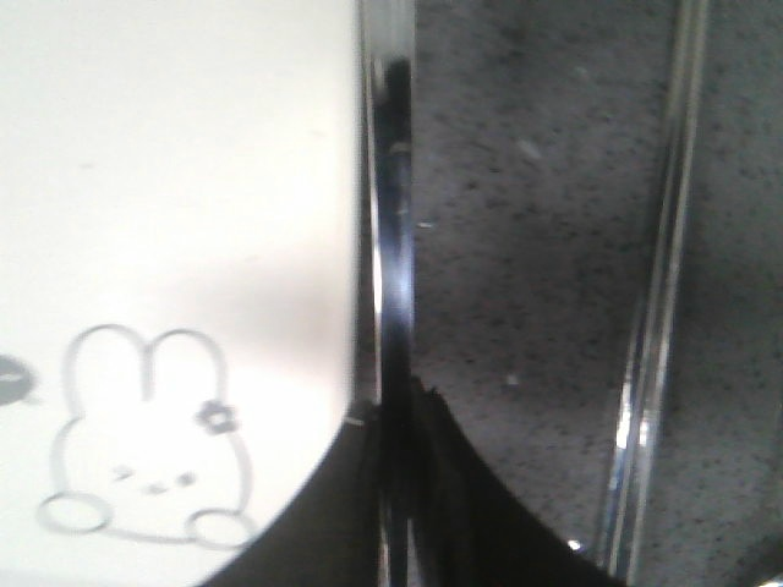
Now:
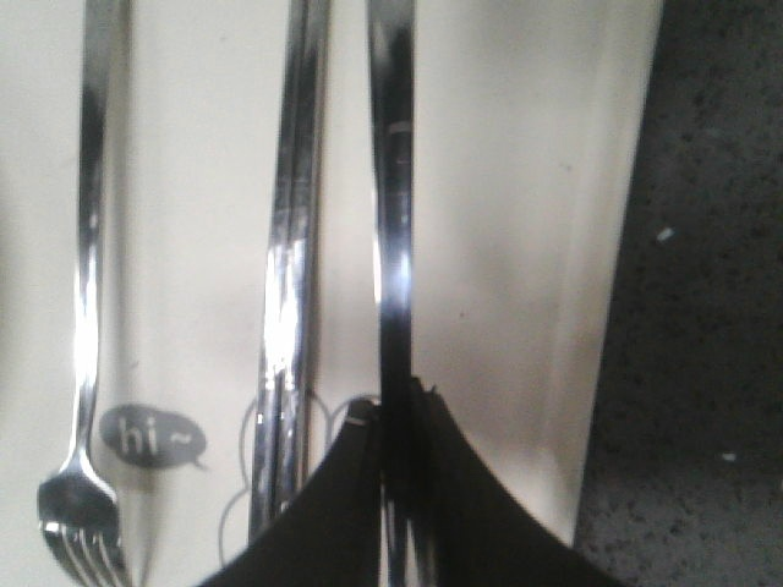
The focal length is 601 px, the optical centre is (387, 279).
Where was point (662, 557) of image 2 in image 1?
hidden
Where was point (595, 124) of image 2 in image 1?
[354, 97]
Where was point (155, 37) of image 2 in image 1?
out of view
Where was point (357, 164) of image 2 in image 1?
[159, 127]
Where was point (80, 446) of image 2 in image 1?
out of view
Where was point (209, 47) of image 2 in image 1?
[20, 21]
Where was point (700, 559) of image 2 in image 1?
hidden
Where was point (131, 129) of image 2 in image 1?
out of view
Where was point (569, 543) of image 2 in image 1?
hidden
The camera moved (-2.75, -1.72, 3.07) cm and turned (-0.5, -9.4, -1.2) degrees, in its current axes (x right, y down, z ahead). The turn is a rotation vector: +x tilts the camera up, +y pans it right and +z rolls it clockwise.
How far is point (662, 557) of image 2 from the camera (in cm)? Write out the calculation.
Match in image 1: hidden, so can't triangulate
Depth by eye ≈ 15.1 cm
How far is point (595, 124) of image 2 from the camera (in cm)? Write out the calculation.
Match in image 1: (354, 97)
Lens distortion: small
Corrected for the turn = (354, 97) rotated by (0.5, 9.4, 1.2) degrees = (457, 91)
Parallax in x = 457 − 595 = -138 px
Pixels from centre = 457 − 387 = 70 px
Depth = (focal length × move right − pixels from centre × move ahead) ÷ parallax = (601 × (-2.75) − 70 × 3.07) ÷ (-138) = (-1652.75 − 214.9) ÷ (-138) = -1867.65 ÷ (-138) = 13.5 cm
